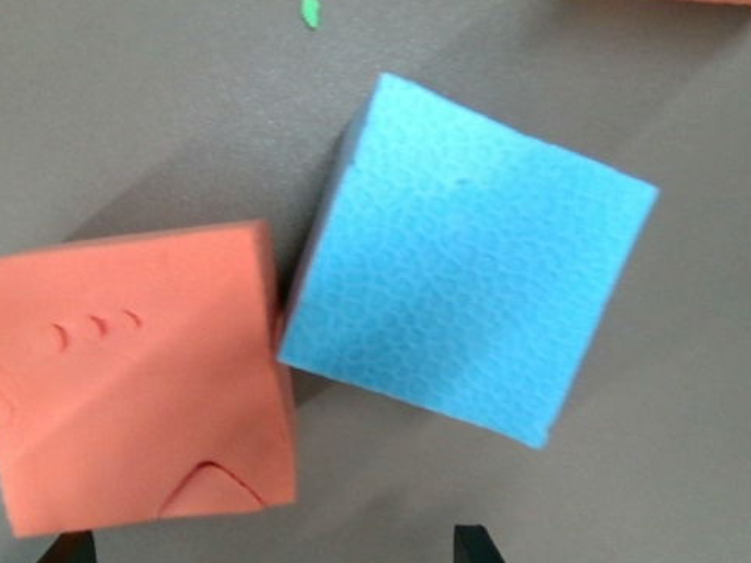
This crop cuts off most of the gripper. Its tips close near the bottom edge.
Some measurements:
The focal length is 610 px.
1. Report fingertip-to-light blue block at (471, 245) range.
Approx. 9.5 cm
2. How far is the orange block at (135, 400) from the fingertips, broken down into sideways, up-down and forward-back?
Left by 2.7 cm, up by 4.6 cm, back by 3.2 cm
